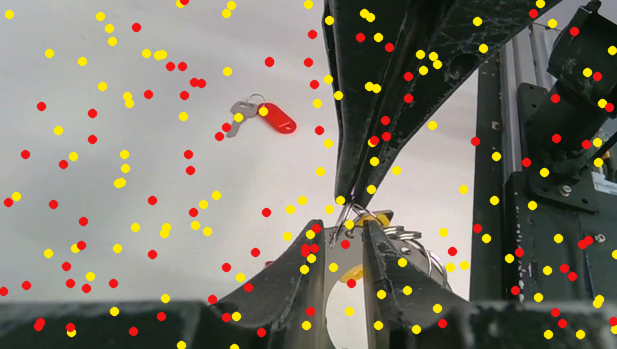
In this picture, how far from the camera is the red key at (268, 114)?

It's 418 millimeters away.

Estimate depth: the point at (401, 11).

Somewhere near 98 millimeters.

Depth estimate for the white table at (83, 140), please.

It's roughly 376 millimeters from the lens.

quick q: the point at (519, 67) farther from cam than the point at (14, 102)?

Yes.

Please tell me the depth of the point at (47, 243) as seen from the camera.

305 millimeters from the camera.

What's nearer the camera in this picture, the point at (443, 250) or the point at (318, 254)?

Closer: the point at (318, 254)

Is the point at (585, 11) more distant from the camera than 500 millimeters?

No.

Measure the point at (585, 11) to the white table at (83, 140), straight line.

Straight line: 448 millimeters.

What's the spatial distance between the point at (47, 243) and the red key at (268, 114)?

It comes to 211 millimeters.

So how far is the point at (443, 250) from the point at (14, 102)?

Somewhere around 402 millimeters.

